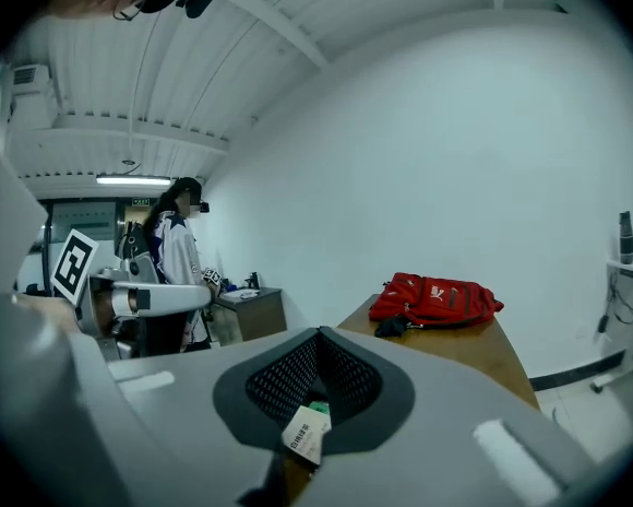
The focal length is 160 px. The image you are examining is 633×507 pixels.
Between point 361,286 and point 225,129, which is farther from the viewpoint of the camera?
point 225,129

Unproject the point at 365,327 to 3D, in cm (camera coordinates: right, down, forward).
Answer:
(19.1, 29.4, 61.0)

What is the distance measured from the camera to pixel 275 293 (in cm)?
152.0

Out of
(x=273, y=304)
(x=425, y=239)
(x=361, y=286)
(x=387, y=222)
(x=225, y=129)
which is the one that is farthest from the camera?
(x=225, y=129)

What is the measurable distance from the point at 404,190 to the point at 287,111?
4.617 ft

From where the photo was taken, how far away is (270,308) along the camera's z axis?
145.8cm

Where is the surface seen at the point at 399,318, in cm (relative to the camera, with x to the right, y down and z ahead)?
(29.5, 23.2, 52.6)

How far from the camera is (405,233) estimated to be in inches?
33.82

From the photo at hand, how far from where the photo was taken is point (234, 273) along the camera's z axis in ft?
7.03

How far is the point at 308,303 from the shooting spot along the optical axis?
54.10 inches

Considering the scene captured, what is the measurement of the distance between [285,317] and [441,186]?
5.389 ft

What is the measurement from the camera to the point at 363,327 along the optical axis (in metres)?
0.61

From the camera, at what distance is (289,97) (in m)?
1.31

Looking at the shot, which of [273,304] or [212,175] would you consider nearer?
[273,304]

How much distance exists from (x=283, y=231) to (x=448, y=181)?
127.6 cm

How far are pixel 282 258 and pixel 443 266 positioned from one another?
1.26 meters

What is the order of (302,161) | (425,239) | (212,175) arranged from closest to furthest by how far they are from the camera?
(425,239) < (302,161) < (212,175)

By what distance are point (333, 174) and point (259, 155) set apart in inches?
41.43

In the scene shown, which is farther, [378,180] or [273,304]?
[273,304]

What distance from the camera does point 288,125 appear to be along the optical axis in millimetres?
1330

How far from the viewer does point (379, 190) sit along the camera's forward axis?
92.3 cm

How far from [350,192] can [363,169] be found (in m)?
0.17

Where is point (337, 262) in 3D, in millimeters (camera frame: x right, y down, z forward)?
(150, 66, 1155)
